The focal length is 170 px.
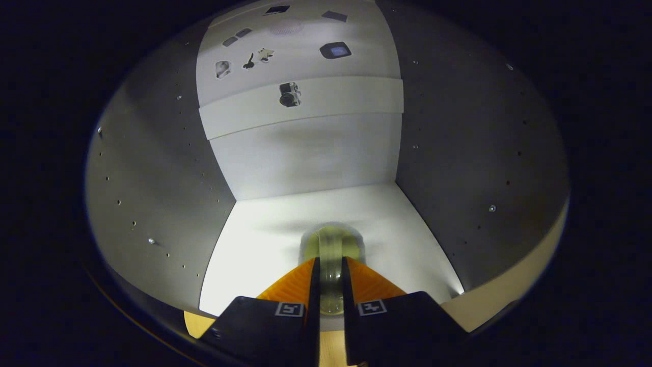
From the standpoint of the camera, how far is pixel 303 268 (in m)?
0.120

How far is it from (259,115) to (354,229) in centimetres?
24.3

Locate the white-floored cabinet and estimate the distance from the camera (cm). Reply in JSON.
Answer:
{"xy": [265, 239], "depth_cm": 22.6}

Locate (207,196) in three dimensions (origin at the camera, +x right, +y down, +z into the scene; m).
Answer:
(-0.203, 0.012, 0.222)

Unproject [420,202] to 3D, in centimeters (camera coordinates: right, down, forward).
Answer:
(14.4, 2.3, 23.7)

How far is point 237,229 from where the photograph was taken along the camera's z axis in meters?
0.246

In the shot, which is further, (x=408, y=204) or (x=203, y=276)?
(x=408, y=204)

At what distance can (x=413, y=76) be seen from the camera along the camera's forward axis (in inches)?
6.47

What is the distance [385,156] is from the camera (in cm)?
28.8

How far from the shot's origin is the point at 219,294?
14.0 centimetres

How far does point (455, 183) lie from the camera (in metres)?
0.153

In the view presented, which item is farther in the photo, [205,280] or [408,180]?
[408,180]

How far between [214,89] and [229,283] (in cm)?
33.7

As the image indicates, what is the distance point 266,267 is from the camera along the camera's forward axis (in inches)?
7.31

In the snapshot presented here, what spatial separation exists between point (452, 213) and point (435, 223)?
0.133ft

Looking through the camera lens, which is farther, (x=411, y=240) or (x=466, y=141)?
(x=411, y=240)

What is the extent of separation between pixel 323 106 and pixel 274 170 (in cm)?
15.0

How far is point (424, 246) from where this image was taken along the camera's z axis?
0.611ft
